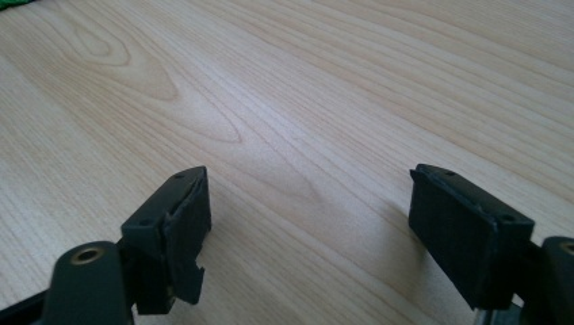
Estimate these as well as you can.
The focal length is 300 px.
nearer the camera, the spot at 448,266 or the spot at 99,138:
The spot at 448,266
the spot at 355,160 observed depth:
11.9 centimetres
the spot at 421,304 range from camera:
9.5 centimetres
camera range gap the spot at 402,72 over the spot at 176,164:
2.4 centimetres
